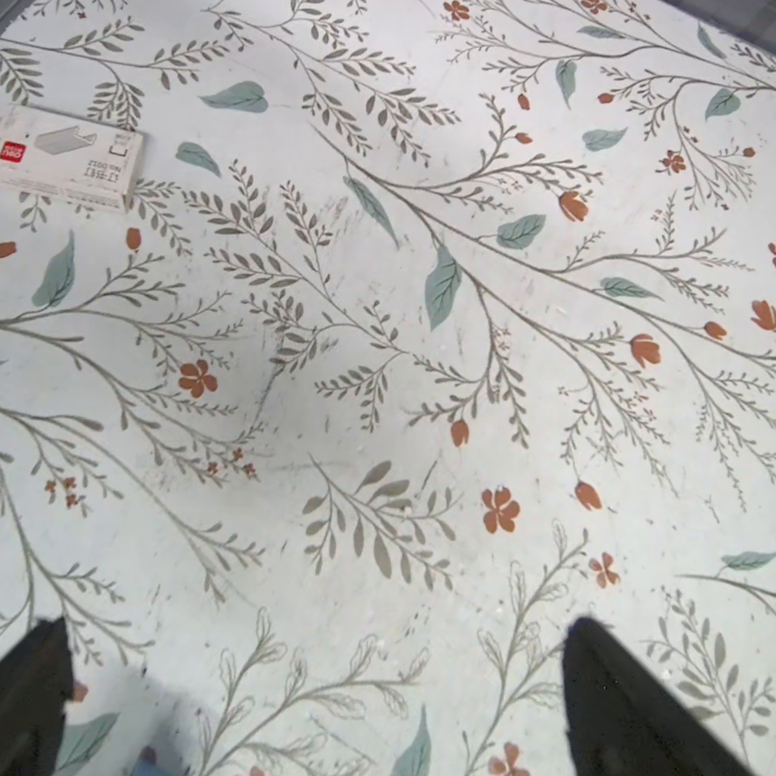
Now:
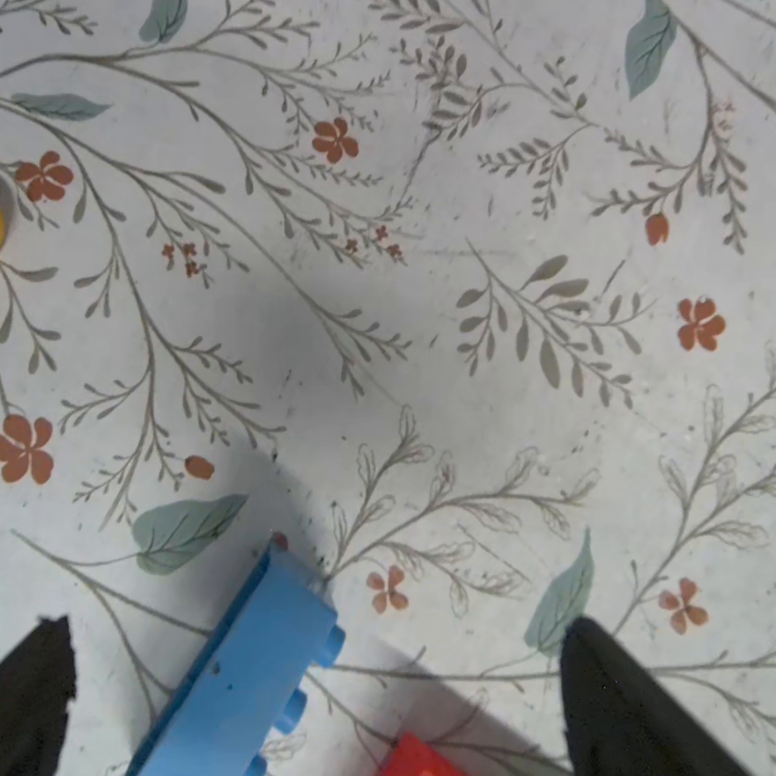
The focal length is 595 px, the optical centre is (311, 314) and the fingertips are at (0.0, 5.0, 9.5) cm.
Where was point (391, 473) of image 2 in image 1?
[250, 674]
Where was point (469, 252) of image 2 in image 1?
[311, 464]
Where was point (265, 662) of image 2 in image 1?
out of view
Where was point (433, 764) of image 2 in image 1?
out of view
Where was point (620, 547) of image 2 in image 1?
[452, 720]
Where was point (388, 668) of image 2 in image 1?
out of view
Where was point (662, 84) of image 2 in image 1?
[455, 317]
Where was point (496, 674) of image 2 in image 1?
out of view
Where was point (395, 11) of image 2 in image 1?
[245, 272]
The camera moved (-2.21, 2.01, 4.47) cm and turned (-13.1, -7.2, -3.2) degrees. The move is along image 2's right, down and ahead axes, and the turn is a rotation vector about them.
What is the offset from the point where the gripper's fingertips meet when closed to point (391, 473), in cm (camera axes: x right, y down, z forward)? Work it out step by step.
Same point in image 1: (250, 674)
Lens distortion: small
With the camera's turn undone = (250, 674) rotated by (13.1, 7.2, 3.2) degrees = (313, 505)
Shift in x = 313 - 391 = -78 px
Pixels from centre = 313 - 311 = 2 px
Depth = (focal length × move right - pixels from centre × move ahead) / shift = (595 × (-2.21) - 2 × 4.47) / (-78) = (-1314.95 - 8.94) / (-78) = -1323.89 / (-78) = 17.0 cm
Right of the camera ≈ 2.3 cm
Down from the camera ≈ 4.2 cm
Offset = (right, down, depth) - fingertips = (2.3, 4.2, 17.0) - (0.0, 5.0, 9.5) = (2.3, -0.8, 7.5) cm
Between the fingers? no
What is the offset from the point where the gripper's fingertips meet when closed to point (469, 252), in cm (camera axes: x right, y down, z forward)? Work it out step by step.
Same point in image 1: (311, 464)
Lens distortion: small
With the camera's turn undone = (311, 464) rotated by (13.1, 7.2, 3.2) degrees = (381, 327)
Shift in x = 381 - 469 = -88 px
Pixels from centre = 381 - 311 = 70 px
Depth = (focal length × move right - pixels from centre × move ahead) / shift = (595 × (-2.21) - 70 × 4.47) / (-88) = (-1314.95 - 312.9) / (-88) = -1627.85 / (-88) = 18.5 cm
Right of the camera = (x - centre x) × depth / focal length = (469 - 311) × 18.5 / 595 = 4.9 cm
Down from the camera = (y - centre y) × depth / focal length = (252 - 314) × 18.5 / 595 = -1.9 cm
Offset = (right, down, depth) - fingertips = (4.9, -1.9, 18.5) - (0.0, 5.0, 9.5) = (4.9, -6.9, 9.0) cm
Between the fingers? no
